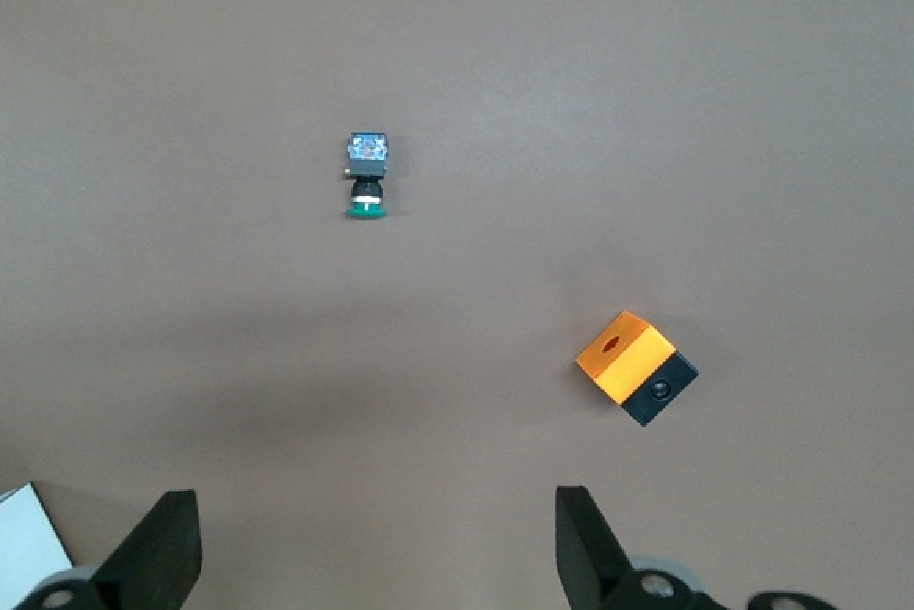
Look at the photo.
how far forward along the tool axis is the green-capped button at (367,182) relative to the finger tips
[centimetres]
42.7 centimeters.

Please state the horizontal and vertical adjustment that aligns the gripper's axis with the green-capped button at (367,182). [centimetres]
3.3 centimeters left, 9.9 centimeters up.

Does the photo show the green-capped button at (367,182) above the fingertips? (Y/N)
Y.

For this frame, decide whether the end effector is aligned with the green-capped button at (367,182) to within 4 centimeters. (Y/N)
N.

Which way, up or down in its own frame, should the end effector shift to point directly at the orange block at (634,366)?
Down.

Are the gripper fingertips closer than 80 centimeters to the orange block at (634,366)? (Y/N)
Y.

